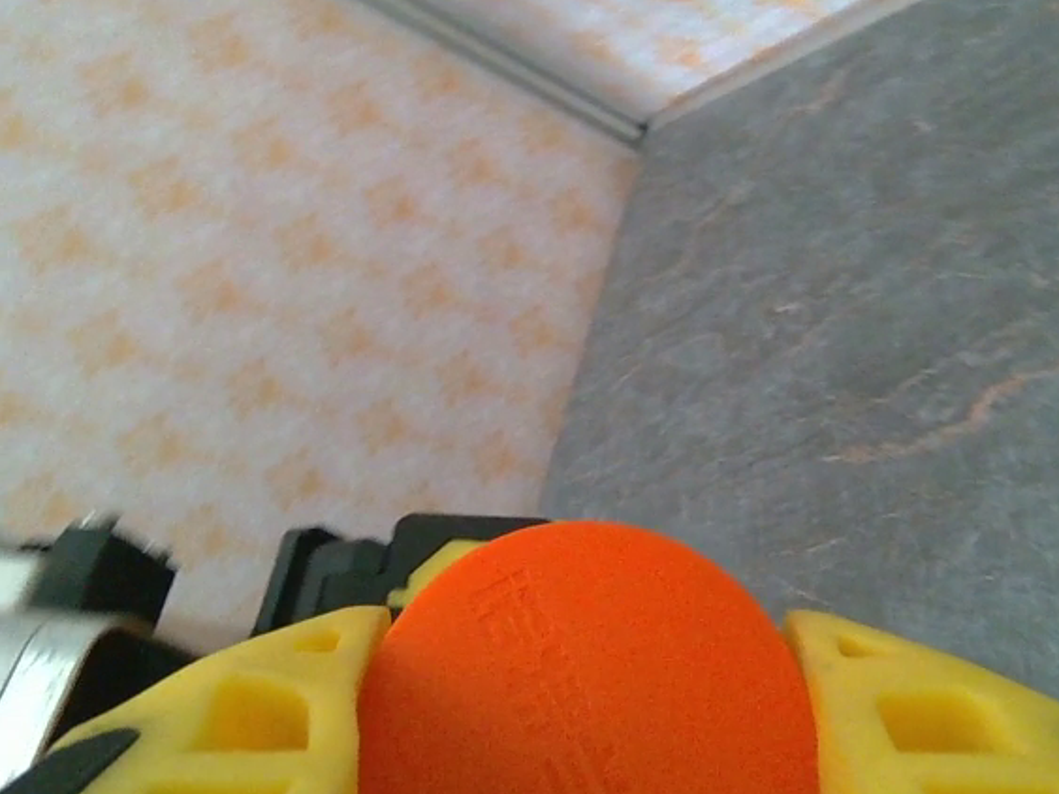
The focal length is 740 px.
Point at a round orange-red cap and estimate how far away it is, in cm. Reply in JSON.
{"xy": [584, 678], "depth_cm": 7.2}
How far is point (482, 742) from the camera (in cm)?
6.9
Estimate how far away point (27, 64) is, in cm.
59.7
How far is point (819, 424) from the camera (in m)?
0.450
